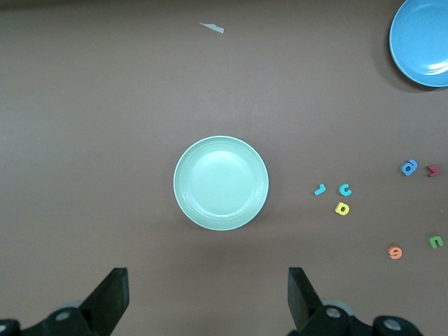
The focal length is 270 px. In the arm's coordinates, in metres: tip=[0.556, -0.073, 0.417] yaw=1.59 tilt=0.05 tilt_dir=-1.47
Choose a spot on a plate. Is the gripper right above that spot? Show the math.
Plate: pixel (221, 181)
Where the gripper would land: (230, 182)
Gap right in the picture ≈ -0.020 m
Gap up in the picture ≈ 0.001 m
Picture right, in the arm's axes = (cos(yaw), sin(yaw)) = (cos(1.59), sin(1.59)) = (-0.019, 1.000)
Picture up, in the arm's axes = (-sin(yaw), cos(yaw)) = (-1.000, -0.019)
Move = gap right · picture right + gap up · picture up = -0.020 · (-0.019, 1.000) + 0.001 · (-1.000, -0.019) = (-0.001, -0.020) m
New position = tip + move = (0.556, -0.073) + (-0.001, -0.020) = (0.555, -0.093) m
Length of the move = √((-0.001)² + (-0.020)²) = 0.02002 m
Lined up (within 0.02 m)? 0.02002 ≥ 0.02, so no
